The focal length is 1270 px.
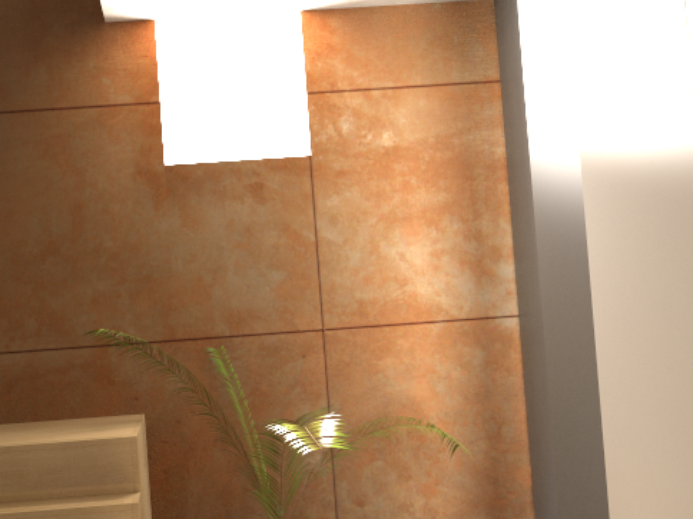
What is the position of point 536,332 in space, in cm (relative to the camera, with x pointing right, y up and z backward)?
(74, -29, -504)

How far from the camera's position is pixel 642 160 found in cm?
322

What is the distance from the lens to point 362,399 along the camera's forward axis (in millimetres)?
5179

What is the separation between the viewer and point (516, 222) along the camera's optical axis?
17.1 ft

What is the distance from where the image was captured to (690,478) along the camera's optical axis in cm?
305

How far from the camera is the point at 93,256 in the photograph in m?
5.06

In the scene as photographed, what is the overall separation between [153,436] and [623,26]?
2649mm

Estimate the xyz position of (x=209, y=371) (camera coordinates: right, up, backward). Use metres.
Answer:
(-0.55, -0.45, -5.10)

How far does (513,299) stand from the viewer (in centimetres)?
528

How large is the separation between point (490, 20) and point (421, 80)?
0.38 m

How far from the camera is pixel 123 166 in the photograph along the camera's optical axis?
5.10 metres

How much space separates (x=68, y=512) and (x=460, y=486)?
1939 millimetres

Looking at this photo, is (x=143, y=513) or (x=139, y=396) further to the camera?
(x=139, y=396)

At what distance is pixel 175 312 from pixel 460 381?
1.20 meters

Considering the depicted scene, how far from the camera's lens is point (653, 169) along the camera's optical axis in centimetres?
315

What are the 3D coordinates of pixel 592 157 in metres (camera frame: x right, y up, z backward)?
(0.67, 0.28, -3.58)

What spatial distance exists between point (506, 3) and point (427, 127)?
1.91 feet

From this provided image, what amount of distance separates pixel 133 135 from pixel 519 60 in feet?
5.10

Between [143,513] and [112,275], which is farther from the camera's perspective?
[112,275]

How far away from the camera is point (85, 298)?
199 inches

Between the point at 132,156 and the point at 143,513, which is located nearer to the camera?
the point at 143,513
